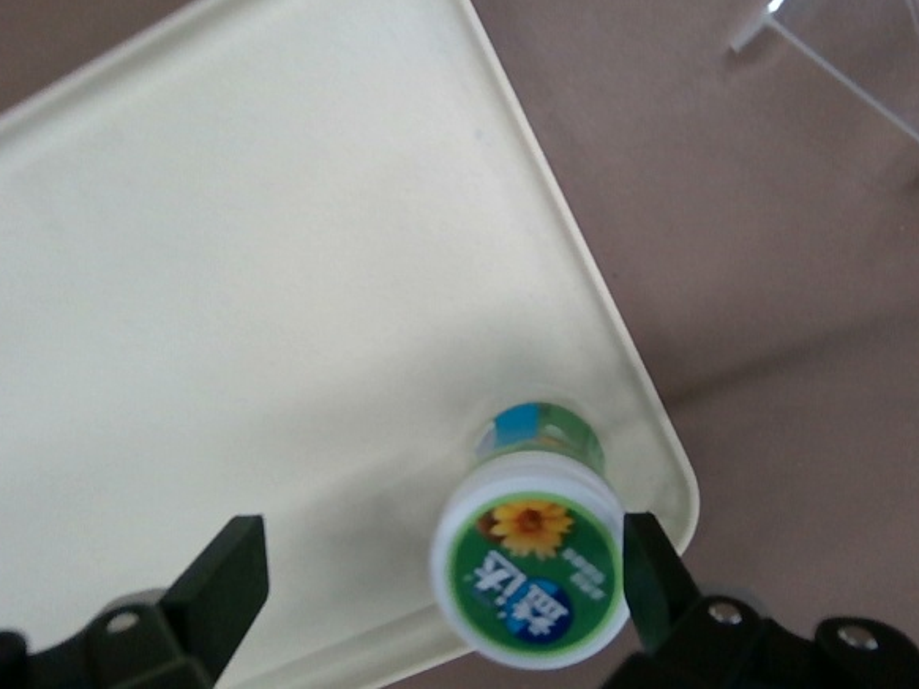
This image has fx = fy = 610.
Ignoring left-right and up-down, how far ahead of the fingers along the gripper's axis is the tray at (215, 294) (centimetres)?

9.4

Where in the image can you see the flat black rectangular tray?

Can't see any flat black rectangular tray.

